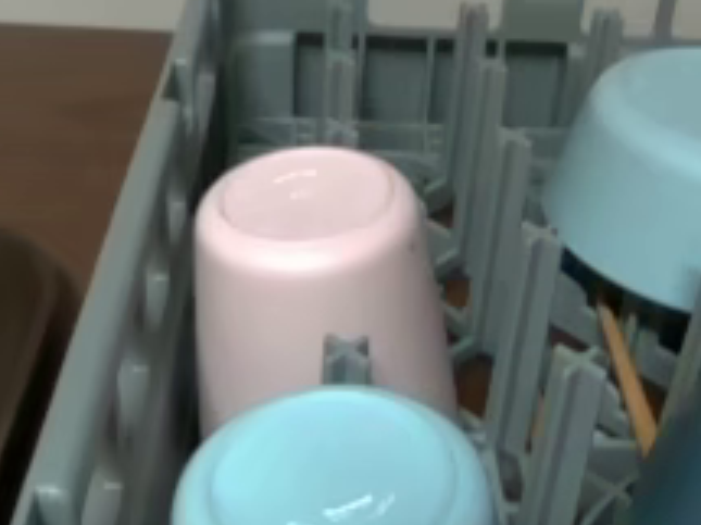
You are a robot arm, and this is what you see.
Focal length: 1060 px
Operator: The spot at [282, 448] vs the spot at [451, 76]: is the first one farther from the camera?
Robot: nope
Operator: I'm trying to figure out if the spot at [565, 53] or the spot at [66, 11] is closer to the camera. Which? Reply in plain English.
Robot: The nearer one is the spot at [565, 53].
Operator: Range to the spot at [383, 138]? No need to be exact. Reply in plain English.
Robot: About 0.48m from the camera.
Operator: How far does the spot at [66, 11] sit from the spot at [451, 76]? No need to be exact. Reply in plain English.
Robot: Roughly 0.26m in a straight line.
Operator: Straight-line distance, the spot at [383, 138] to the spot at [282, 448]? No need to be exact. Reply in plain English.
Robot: About 0.30m.
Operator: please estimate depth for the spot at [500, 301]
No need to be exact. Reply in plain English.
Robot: Close to 0.37m.
